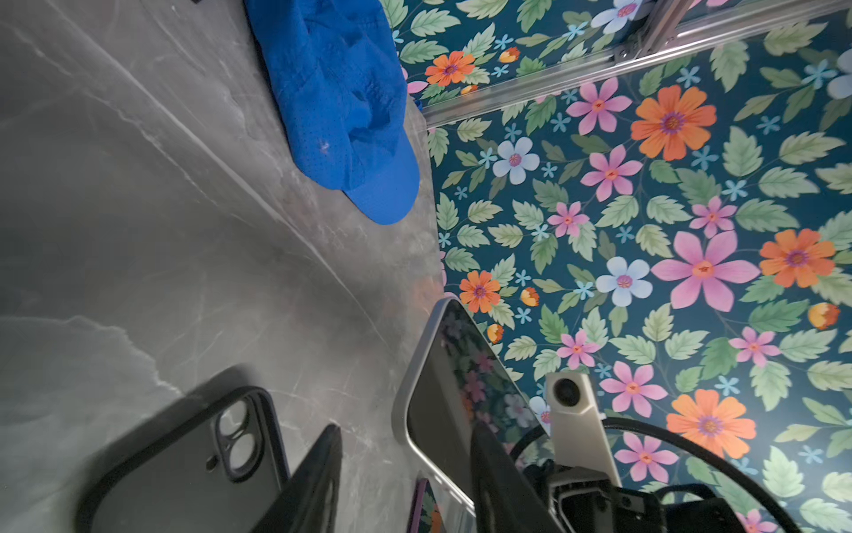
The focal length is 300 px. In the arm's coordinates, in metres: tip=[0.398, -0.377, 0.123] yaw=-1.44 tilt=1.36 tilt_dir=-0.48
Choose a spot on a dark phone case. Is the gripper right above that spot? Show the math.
Dark phone case: pixel (161, 493)
Going straight down, the gripper lands at: (181, 441)
Error right in the image ≈ 0.001 m
Error up in the image ≈ -0.017 m
Image right, in the arm's axes = (cos(yaw), sin(yaw)) = (cos(-1.44), sin(-1.44)) = (0.130, -0.991)
Image up, in the arm's axes = (-sin(yaw), cos(yaw)) = (0.991, 0.130)
Move = error right × image right + error up × image up = 0.001 × (0.130, -0.991) + (-0.017) × (0.991, 0.130) = (-0.017, -0.003) m
Target = tip + move = (0.398, -0.377) + (-0.017, -0.003) = (0.381, -0.380) m
Distance to move = √((-0.017)² + (-0.003)²) = 0.017 m
Lined up (within 0.02 m)? 0.017 < 0.02, so yes
